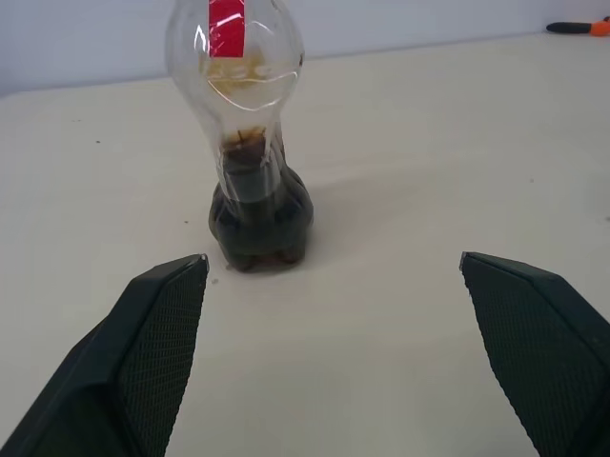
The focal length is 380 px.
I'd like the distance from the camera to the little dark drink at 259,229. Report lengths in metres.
Estimated at 0.199 m.
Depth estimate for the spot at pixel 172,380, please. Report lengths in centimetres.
I'd estimate 7.6 cm.
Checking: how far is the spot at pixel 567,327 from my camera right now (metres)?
The camera is 0.065 m from the spot at pixel 567,327.
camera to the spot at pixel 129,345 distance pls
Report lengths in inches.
The depth is 2.4 in.
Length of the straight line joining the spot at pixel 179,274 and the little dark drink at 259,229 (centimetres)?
I'd say 11.8 cm.
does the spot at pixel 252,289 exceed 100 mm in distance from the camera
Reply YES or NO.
YES
